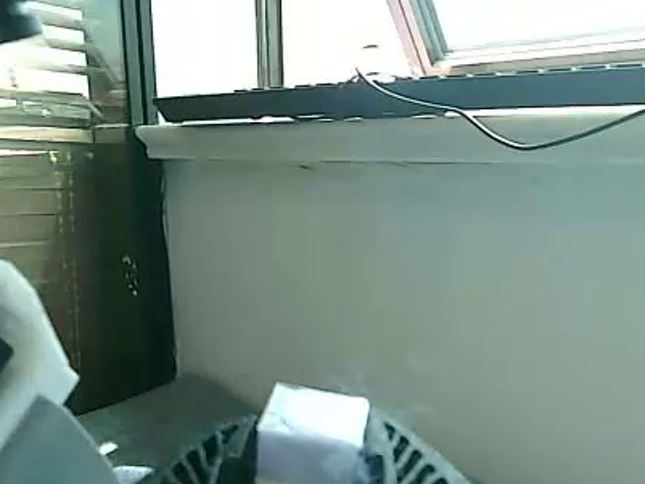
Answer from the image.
Where along the depth axis is the windowsill seen at <295, 135>, counting from the camera? Reply in plain English.
Answer:
Somewhere near 22.9 inches.
Depth ordering question: point <240, 222> in front of point <547, 179> relative to the camera? (yes/no)
Answer:
No.
Looking at this photo, what's the depth of the white wall seen at <534, 346>? Reply in plain English.
Answer:
19.4 inches from the camera.
Which is at a greater distance from the camera, point <166, 203> or point <568, 69>? Reply in plain English.
Answer:
Point <166, 203>, I'd say.
